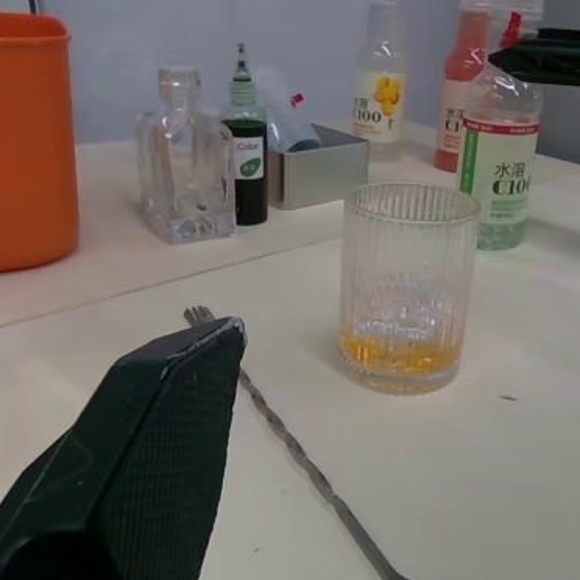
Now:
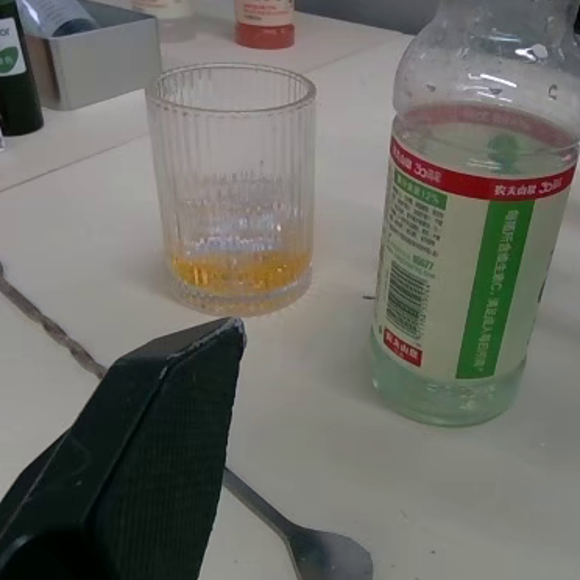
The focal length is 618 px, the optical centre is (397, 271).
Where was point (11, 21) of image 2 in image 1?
[261, 138]
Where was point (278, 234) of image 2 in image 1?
[431, 327]
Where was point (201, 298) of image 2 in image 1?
[360, 373]
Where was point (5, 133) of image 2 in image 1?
[238, 222]
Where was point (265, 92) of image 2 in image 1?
[441, 209]
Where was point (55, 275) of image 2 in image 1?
[252, 336]
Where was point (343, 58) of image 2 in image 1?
hidden
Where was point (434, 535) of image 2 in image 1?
out of view
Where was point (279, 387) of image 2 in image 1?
[410, 458]
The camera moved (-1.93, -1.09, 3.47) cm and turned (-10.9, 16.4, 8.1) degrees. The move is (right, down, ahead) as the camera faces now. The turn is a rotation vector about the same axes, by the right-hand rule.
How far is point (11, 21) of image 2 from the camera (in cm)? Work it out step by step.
Match in image 1: (261, 138)
Lens distortion: too large to triangulate
Estimated depth ≈ 38.4 cm
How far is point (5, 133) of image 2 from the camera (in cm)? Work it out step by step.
Match in image 1: (238, 222)
Lens distortion: too large to triangulate
Estimated depth ≈ 41.3 cm
